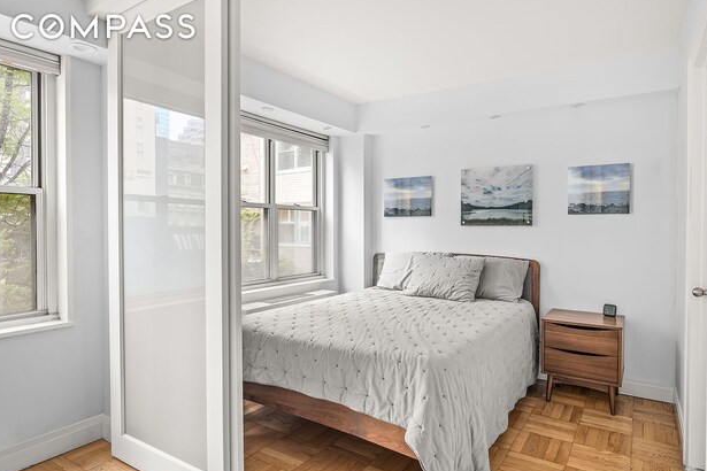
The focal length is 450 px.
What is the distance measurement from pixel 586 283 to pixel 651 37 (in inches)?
71.2

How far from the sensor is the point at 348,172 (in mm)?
4765

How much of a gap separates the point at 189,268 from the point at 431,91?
2912mm

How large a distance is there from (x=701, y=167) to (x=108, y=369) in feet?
11.8

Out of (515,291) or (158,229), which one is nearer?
(158,229)

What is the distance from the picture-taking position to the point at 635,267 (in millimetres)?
3411

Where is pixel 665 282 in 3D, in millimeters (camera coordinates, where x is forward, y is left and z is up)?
(3306, -2306, -345)

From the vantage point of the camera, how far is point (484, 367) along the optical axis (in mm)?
2492

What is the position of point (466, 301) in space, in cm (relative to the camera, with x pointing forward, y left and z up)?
(361, -91, -53)

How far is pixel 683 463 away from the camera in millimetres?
2380

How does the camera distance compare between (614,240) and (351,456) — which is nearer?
(351,456)

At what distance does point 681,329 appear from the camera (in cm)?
293

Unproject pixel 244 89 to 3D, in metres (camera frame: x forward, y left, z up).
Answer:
(3.37, 0.82, 1.10)

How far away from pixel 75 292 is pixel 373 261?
110 inches

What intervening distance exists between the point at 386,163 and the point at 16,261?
10.6ft

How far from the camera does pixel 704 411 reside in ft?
7.43

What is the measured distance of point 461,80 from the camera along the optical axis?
12.6 feet

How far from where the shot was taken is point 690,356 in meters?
2.38

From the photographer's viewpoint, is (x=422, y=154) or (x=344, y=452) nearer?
(x=344, y=452)

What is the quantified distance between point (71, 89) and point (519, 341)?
328 centimetres

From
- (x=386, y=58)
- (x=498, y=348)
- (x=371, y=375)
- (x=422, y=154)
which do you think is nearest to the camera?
(x=371, y=375)

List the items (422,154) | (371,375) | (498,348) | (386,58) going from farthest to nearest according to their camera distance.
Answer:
(422,154)
(386,58)
(498,348)
(371,375)

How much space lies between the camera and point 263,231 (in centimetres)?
422
